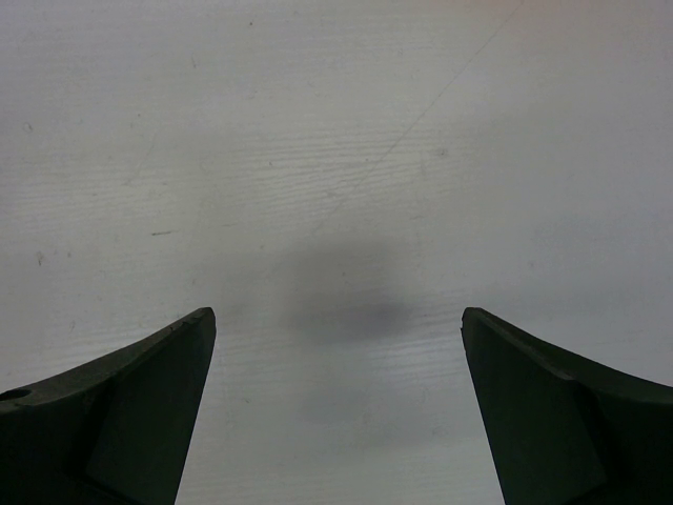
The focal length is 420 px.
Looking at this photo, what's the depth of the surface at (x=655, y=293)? 0.218 m from the camera.
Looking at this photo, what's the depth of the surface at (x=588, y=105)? 0.206 m from the camera.
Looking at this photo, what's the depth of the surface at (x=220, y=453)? 0.219 m from the camera.
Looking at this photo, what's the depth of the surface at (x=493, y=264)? 0.213 m from the camera.
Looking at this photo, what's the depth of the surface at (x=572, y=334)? 0.219 m from the camera.
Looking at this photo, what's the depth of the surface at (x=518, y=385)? 0.102 m from the camera.
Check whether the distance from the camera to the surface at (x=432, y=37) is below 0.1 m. no
